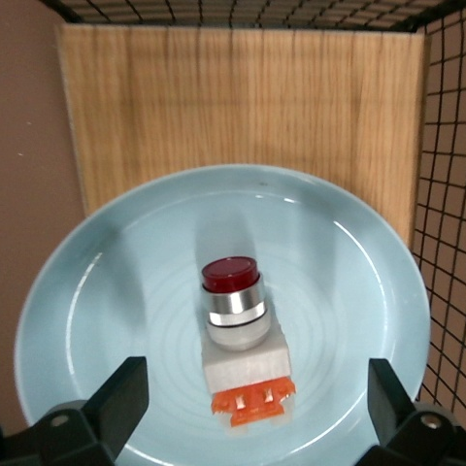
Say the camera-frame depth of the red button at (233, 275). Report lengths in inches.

6.4 inches

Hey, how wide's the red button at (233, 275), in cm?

2.4 centimeters

